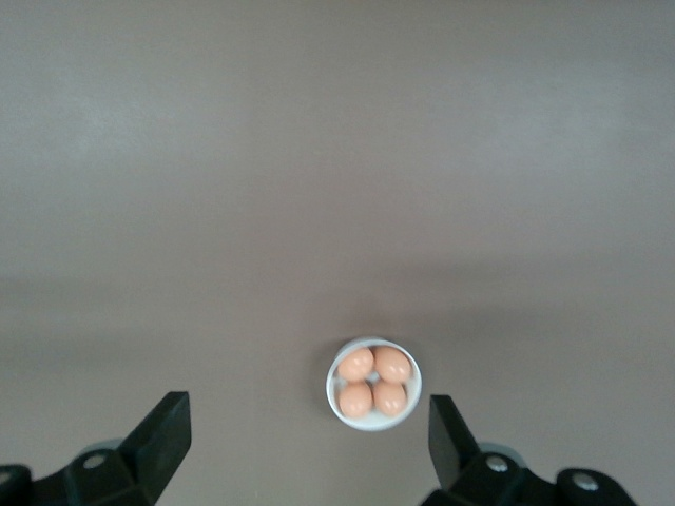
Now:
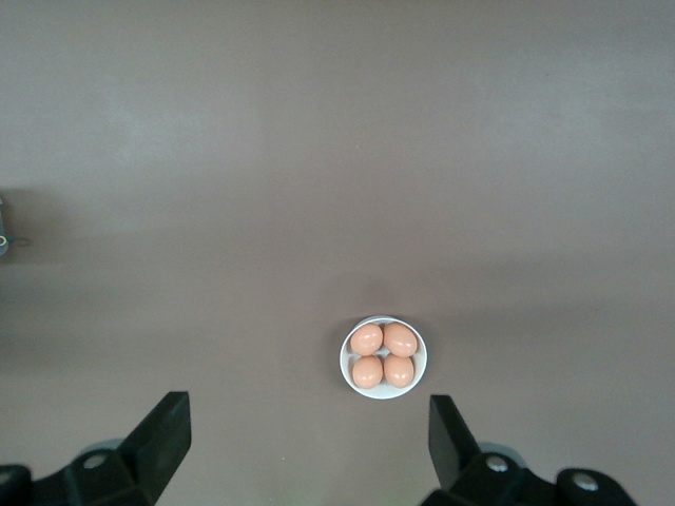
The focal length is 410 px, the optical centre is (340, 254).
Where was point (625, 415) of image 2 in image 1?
[613, 440]
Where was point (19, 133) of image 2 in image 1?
out of view
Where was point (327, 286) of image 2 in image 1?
[313, 304]
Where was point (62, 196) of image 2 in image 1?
[0, 192]
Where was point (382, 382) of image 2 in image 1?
[371, 411]
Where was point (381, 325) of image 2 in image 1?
[372, 348]
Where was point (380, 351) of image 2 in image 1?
[369, 376]
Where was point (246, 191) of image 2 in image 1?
[225, 195]
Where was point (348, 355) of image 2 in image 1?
[335, 381]
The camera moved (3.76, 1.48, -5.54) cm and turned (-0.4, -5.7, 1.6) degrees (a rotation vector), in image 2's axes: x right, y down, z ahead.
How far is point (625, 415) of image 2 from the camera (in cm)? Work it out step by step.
Same point in image 1: (613, 440)
Lens distortion: small
Corrected for the turn = (613, 440) rotated by (0.4, 5.7, -1.6) degrees = (681, 442)
Parallax in x = 681 - 625 = 56 px
Pixels from centre = 681 - 340 = 341 px
Depth = (focal length * move right - pixels from centre * move ahead) / parallax = (410 * 3.76 - 341 * (-5.54)) / 56 = (1541.6 - (-1889.14)) / 56 = 3430.74 / 56 = 61.3 cm
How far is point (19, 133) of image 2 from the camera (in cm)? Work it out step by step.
Same point in image 1: out of view, so can't triangulate
Depth by eye: about 53.7 cm
